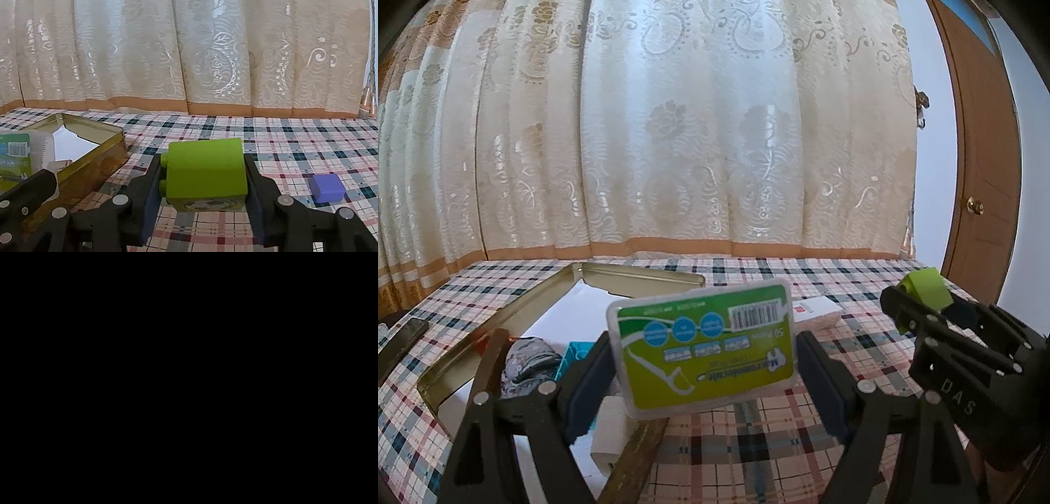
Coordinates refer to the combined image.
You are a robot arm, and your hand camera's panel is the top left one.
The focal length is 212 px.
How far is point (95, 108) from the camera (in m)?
0.528
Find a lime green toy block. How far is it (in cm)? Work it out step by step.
Location: (206, 169)
Endpoints: (165, 178), (246, 173)
Size in the image = sqrt((246 - 165)**2 + (178 - 173)**2) = 81 px
Actual size ~ 3.8 cm
Depth = focal length * actual size / size in the image = 212 * 3.8 / 81 = 9.9 cm
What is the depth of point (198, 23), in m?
0.432
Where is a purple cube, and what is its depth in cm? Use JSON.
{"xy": [326, 188], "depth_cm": 21.3}
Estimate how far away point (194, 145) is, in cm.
10.5
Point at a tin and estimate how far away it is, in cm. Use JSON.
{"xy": [109, 160], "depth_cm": 27.4}
